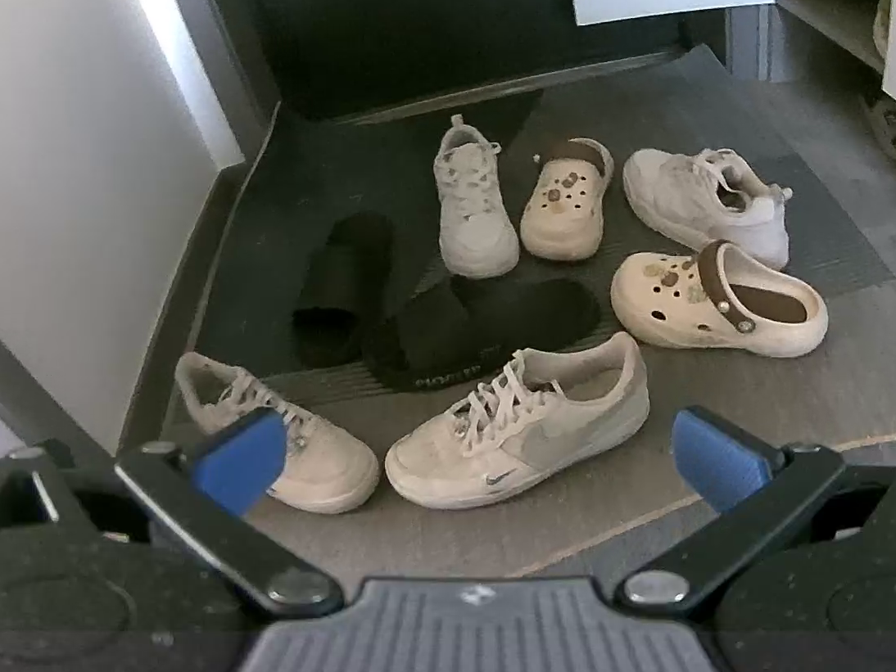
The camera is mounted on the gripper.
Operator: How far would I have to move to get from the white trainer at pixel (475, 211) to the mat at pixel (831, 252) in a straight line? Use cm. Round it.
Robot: 49 cm.
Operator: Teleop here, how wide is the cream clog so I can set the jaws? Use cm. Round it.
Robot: 10 cm.
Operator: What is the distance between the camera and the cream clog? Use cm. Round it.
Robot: 79 cm.
